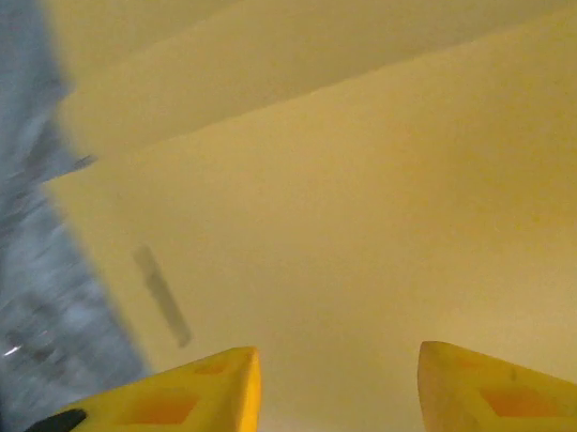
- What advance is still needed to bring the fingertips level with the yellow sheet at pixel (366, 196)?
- 2.5 in
